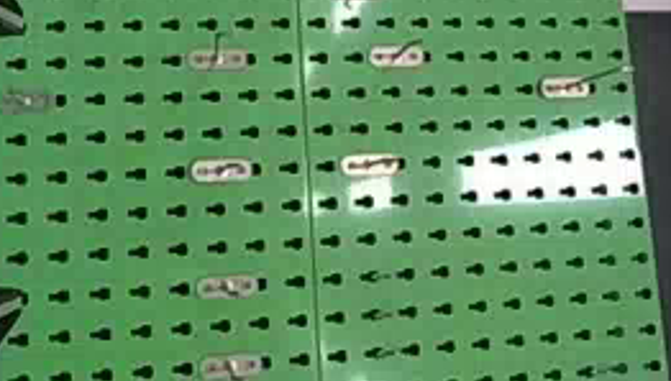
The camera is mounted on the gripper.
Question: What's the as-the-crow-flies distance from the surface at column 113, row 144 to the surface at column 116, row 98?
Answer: Somewhere around 67 millimetres.

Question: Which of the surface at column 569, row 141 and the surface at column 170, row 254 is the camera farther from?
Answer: The surface at column 569, row 141 is the farther one.

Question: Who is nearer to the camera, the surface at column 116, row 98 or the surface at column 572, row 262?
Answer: It's the surface at column 116, row 98.

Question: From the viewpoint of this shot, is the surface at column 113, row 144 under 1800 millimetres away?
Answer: Yes.

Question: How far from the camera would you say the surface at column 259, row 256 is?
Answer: The surface at column 259, row 256 sits about 784 millimetres away.

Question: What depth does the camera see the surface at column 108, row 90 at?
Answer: Roughly 748 millimetres.

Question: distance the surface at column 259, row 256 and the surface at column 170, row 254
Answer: They're about 126 millimetres apart.

